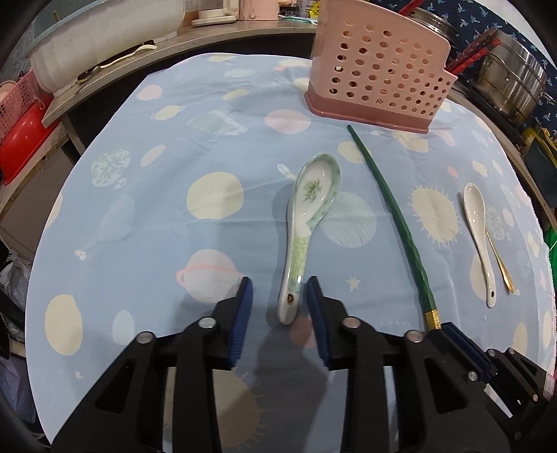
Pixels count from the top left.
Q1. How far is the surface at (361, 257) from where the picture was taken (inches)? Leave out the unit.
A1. 5.5

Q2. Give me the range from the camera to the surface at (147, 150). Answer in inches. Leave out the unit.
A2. 7.1

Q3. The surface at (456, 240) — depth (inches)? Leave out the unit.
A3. 6.0

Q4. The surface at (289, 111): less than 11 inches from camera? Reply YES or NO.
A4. YES

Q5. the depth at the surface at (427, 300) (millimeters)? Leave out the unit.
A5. 122

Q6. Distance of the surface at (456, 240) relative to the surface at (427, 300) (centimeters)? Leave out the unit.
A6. 7.9

